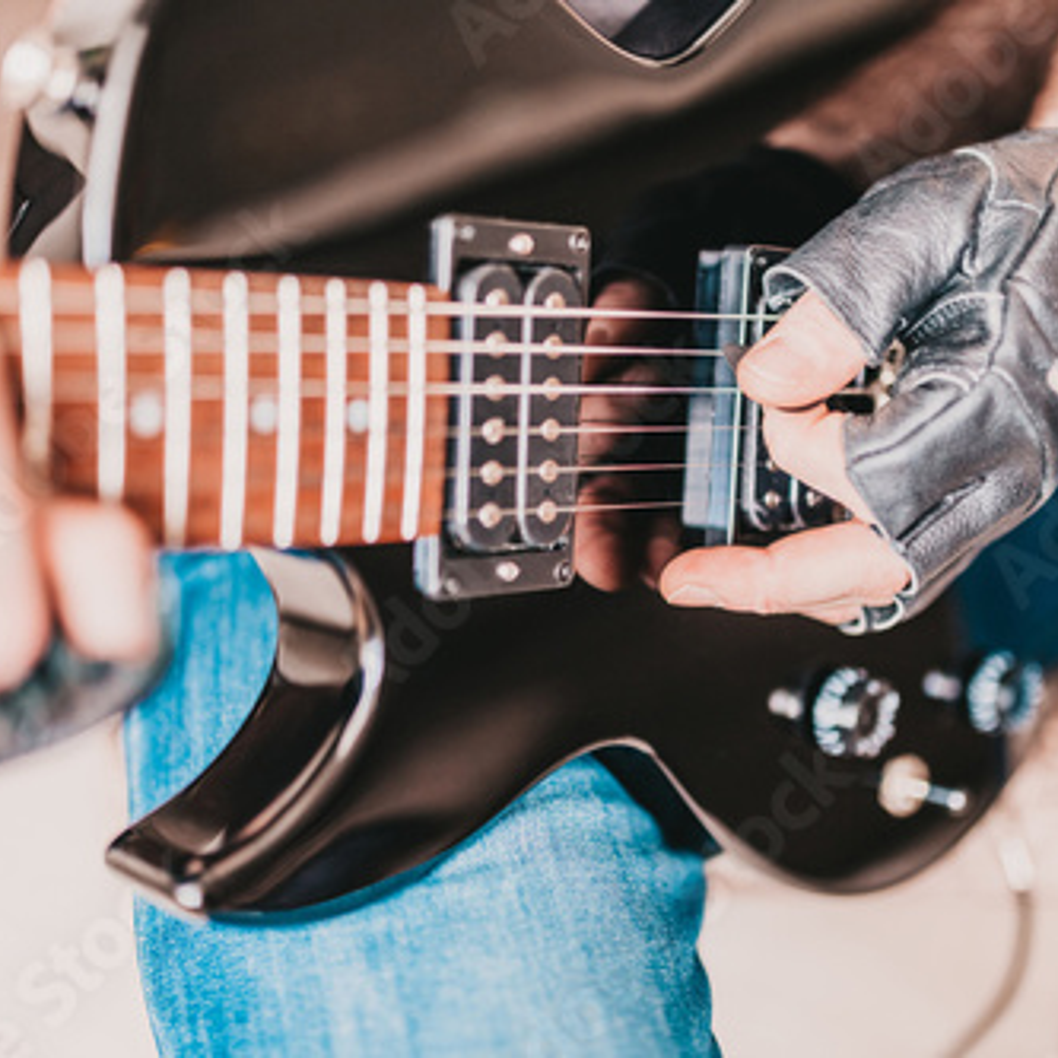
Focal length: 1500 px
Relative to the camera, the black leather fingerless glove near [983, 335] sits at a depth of 377 millimeters.
